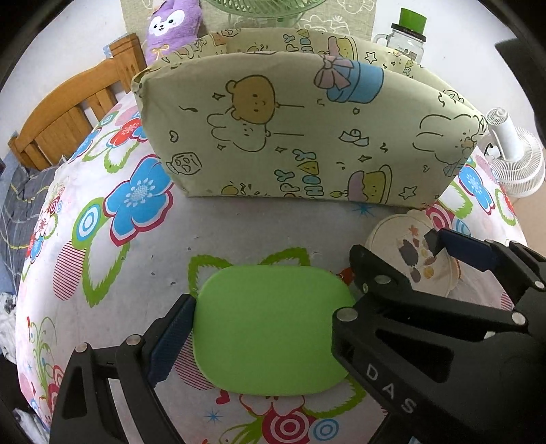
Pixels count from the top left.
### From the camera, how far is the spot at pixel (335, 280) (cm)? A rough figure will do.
11 centimeters

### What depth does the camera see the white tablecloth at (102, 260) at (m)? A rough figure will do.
0.13 meters

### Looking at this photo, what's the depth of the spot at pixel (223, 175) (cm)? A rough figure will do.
12 centimeters

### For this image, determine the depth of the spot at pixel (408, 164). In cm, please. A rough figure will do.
10 centimeters

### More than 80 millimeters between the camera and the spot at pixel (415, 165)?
Yes

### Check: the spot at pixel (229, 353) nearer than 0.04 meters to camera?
No

